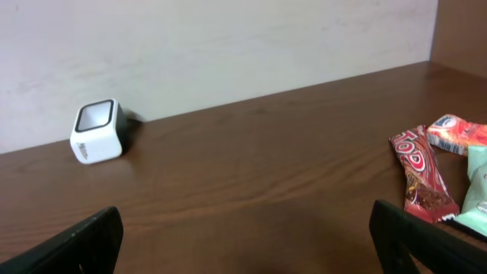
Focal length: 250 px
[request] Please say distance from gripper finger tip until the red bar at (x=418, y=171). Write numbers in words.
[reply] twenty-eight centimetres
[request] Current distance from fingertips to the white pack at (x=477, y=189)? Write numbers in words.
[reply] twenty-eight centimetres
[request] how far is the orange pack at (x=456, y=135) away from the gripper tips
Write numbers in words.
[reply] thirty-eight centimetres
